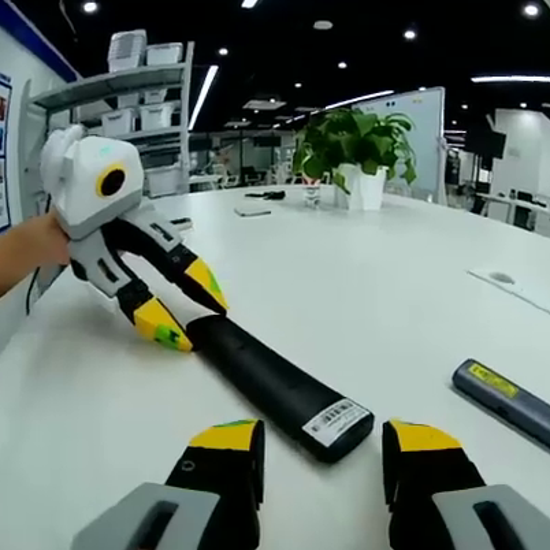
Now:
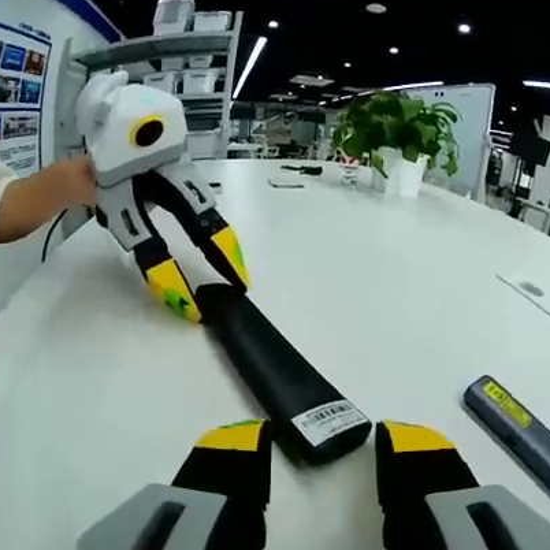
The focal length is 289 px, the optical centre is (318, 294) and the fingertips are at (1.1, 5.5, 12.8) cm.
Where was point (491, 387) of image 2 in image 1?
[476, 368]
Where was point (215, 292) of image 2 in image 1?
[205, 322]
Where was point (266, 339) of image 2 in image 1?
[263, 356]
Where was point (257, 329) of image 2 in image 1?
[254, 348]
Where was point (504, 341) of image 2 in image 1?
[480, 327]
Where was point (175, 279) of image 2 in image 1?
[162, 316]
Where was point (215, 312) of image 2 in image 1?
[206, 340]
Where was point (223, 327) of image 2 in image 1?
[217, 352]
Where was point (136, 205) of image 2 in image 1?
[109, 253]
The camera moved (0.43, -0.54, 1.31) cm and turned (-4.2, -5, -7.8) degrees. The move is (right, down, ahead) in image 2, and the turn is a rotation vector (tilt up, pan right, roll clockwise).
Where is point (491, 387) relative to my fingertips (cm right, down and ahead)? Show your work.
In image 1: (476, 368)
Lens distortion: too large to triangulate
Estimated depth ≈ 14.5 cm
Right of the camera ≈ 10.4 cm
Down from the camera ≈ 5.6 cm
Offset = (right, down, depth) − fingertips = (10.4, 5.6, 14.5) − (1.1, 5.5, 12.8) = (9.3, 0.1, 1.7) cm
Between the fingers? no
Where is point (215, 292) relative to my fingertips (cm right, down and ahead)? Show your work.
In image 1: (205, 322)
Lens distortion: too large to triangulate
Estimated depth ≈ 20.5 cm
Right of the camera ≈ -7.7 cm
Down from the camera ≈ -0.2 cm
Offset = (right, down, depth) − fingertips = (-7.7, -0.2, 20.5) − (1.1, 5.5, 12.8) = (-8.8, -5.7, 7.7) cm
Between the fingers? no
